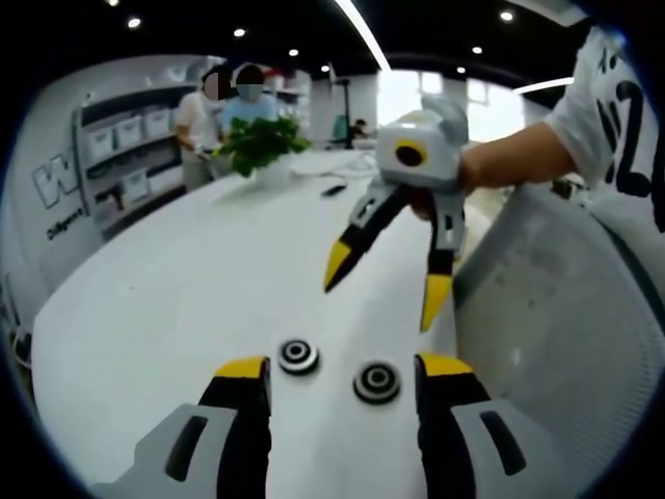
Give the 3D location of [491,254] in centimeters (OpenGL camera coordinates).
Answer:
(21.9, 0.1, -26.4)

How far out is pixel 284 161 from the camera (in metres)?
0.78

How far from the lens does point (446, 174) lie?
0.528 feet

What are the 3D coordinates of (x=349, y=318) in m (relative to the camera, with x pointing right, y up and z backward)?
(0.013, -0.079, -0.267)

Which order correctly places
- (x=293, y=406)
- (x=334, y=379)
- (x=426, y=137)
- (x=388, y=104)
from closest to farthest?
(x=426, y=137), (x=293, y=406), (x=334, y=379), (x=388, y=104)

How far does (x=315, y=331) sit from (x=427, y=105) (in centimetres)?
26.9

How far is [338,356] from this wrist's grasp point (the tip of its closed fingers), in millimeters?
118

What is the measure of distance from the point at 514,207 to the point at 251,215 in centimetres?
59.9

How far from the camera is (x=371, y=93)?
3727 millimetres

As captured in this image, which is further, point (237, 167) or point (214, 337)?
point (237, 167)

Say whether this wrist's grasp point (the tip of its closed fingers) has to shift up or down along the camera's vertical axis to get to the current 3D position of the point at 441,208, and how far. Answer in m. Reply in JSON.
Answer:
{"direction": "up", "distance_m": 0.101}

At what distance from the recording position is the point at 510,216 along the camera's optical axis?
23.3cm

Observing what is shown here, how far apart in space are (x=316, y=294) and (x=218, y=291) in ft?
0.53

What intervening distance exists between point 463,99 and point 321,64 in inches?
121.48

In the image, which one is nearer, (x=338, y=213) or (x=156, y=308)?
(x=156, y=308)

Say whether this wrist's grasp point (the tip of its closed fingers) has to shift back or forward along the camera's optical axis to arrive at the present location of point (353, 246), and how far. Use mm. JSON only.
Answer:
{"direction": "forward", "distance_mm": 87}

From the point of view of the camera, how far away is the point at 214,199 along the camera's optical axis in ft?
2.56

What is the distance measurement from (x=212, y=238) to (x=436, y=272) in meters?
0.50

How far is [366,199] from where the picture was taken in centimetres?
21.7

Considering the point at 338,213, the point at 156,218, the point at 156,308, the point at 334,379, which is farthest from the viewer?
the point at 156,218

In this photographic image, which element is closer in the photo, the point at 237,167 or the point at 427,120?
the point at 427,120

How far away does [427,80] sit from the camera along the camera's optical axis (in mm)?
3350

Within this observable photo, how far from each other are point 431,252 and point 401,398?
14.2 centimetres

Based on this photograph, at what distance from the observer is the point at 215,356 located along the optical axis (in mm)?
215

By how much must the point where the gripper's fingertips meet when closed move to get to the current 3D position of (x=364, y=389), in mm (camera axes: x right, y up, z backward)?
(18, -61, -55)

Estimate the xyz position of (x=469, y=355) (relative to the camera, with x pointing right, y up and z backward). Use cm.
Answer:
(16.7, -12.9, -22.9)

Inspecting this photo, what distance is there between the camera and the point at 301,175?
96.4cm
